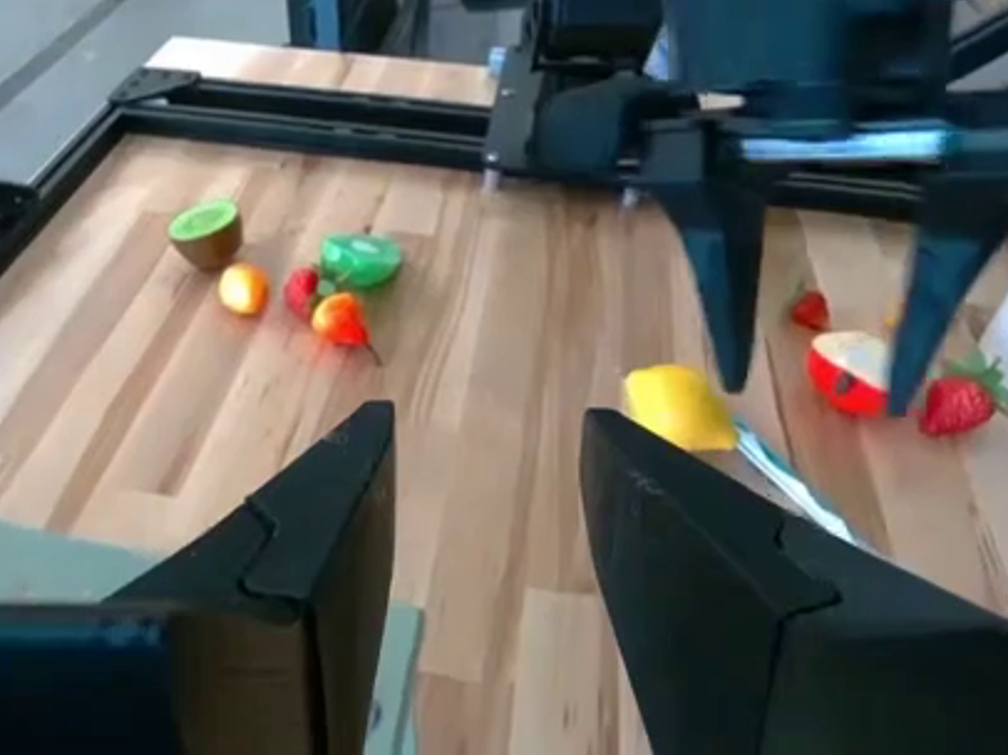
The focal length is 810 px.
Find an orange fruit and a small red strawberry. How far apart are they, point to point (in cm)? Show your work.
Orange fruit: pixel (242, 286), depth ≈ 50.2 cm
Small red strawberry: pixel (964, 396), depth ≈ 43.3 cm
Gap across the image ≈ 41.2 cm
Depth gap = 50.2 − 43.3 = 6.9 cm
Straight-line distance = √(gap across the image² + depth gap²) = √(41.2² + 6.9²) = 41.8 cm
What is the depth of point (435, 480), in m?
0.421
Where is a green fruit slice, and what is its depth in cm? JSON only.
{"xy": [214, 212], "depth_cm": 53.7}
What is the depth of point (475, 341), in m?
0.498
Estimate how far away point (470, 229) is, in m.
0.584
